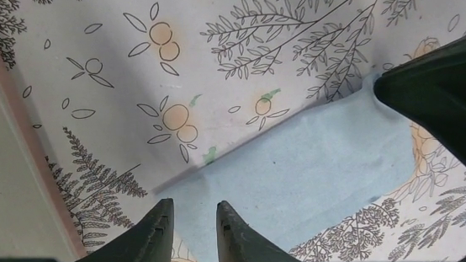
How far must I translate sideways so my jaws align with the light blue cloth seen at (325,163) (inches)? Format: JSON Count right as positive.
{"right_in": 2.8}

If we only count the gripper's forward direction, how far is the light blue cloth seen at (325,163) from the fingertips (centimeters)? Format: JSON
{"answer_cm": 3.5}

